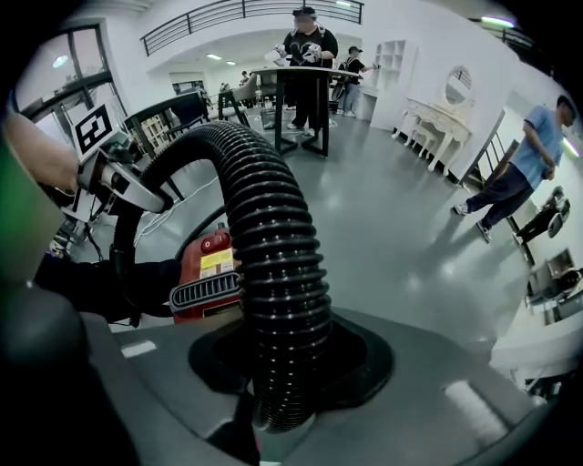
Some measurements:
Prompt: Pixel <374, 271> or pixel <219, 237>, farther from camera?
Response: pixel <374, 271>

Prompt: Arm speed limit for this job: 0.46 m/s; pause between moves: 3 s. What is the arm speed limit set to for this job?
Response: The arm speed limit is 0.46 m/s.

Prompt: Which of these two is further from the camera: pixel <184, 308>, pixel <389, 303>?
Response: pixel <389, 303>

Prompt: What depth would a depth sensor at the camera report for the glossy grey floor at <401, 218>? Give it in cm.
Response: 80.7

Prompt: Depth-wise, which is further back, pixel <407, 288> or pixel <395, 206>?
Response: pixel <395, 206>

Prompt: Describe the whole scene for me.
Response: A wide fisheye view shows a bright white room with a shiny grey floor, where a thick black ribbed hose arches up in front of a red and black device. Several people are in the room, including one standing behind a tall table and one in a blue shirt walking on the right. A white dressing table with an oval mirror stands against the far wall, and a railing runs along an upper level.

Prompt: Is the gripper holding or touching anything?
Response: It isn't clear from this view whether the gripper is holding or touching anything.

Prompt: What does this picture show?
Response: It shows a fisheye view of a large white room with people and furniture, with a black corrugated hose and a red device up close.

